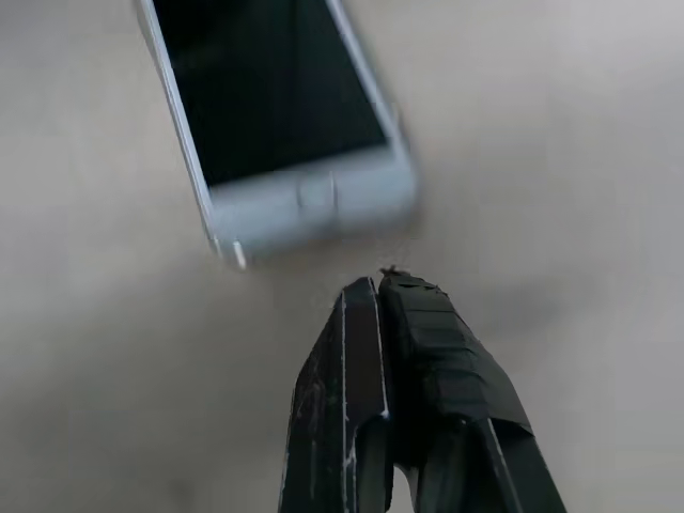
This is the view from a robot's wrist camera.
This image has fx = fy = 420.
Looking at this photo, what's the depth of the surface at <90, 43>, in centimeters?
13.0 centimeters.
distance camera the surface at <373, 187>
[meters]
0.129 meters.
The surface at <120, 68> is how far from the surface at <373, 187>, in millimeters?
86 millimeters.
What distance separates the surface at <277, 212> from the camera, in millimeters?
122 millimeters.
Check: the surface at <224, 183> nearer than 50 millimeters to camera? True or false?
False.
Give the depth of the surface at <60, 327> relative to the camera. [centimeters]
11.2 centimeters.
